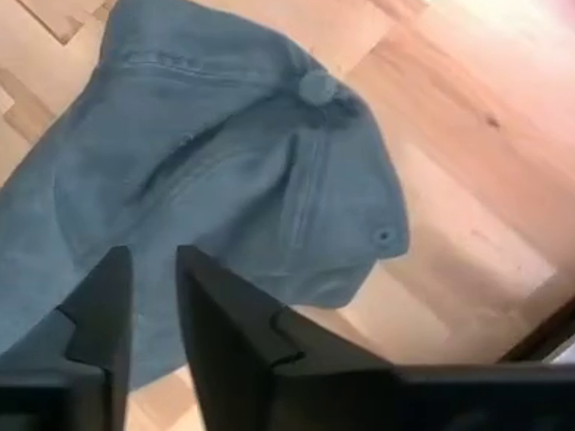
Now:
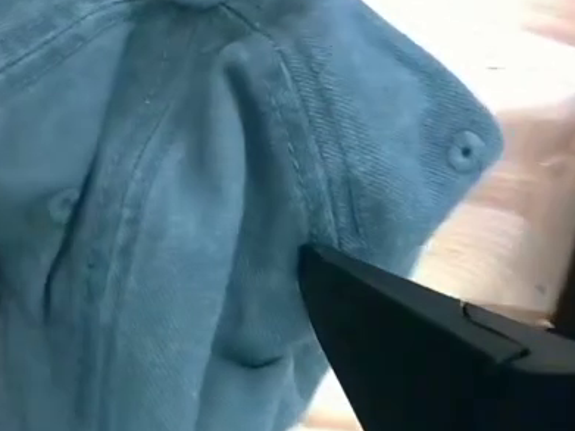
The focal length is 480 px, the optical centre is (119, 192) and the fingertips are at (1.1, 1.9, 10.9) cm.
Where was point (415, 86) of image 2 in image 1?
[377, 189]
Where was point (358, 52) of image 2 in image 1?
[354, 157]
